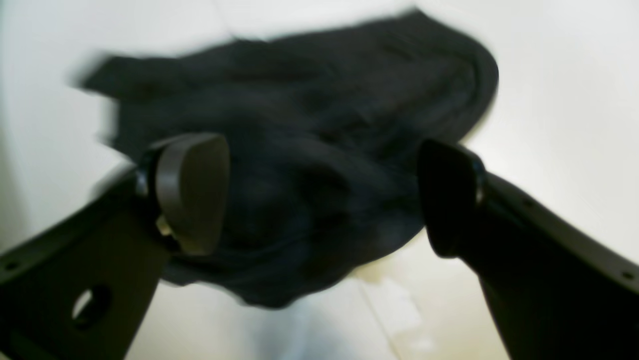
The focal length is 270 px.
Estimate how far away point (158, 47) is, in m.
0.292
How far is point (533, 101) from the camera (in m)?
0.183
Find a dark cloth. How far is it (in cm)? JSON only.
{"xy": [327, 101], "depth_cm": 19.3}
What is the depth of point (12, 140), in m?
0.404
